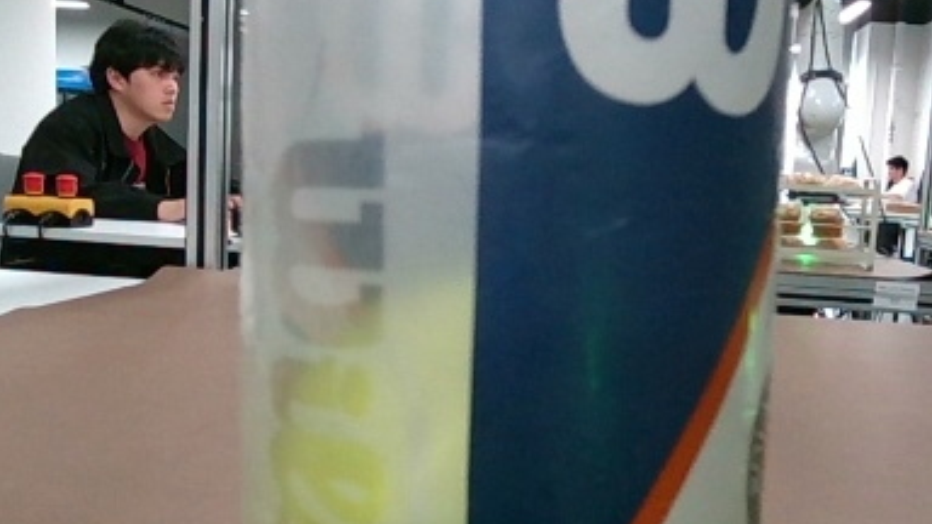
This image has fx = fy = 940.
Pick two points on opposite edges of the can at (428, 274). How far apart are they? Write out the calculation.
Real size ~ 6.2 cm
Edge pixels: (243, 271), (767, 281)
Apparent size = sqrt((767 - 243)**2 + (281 - 271)**2) = 524 px
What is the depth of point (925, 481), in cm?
51.6
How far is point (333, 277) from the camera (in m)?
0.102
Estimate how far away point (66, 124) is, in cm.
231.6
